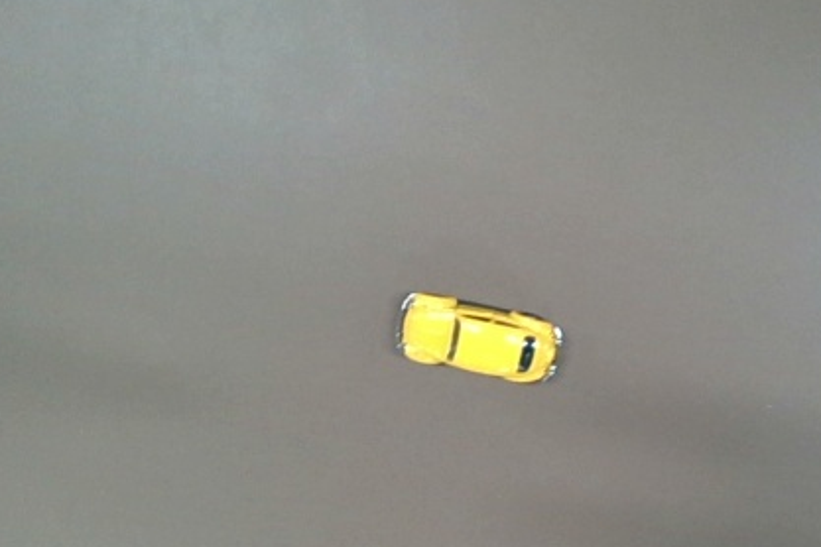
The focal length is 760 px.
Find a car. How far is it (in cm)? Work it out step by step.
Position in the image: (481, 341)
Edge pixels: (400, 322), (558, 355)
Apparent span = sqrt((558 - 400)^2 + (355 - 322)^2) = 161 px
True span ≈ 11.0 cm
Depth = focal length * true span / apparent span = 760 * 11.0 / 161 = 51.9 cm
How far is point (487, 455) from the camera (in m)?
0.559
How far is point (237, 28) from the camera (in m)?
0.493
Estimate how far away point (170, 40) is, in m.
0.495
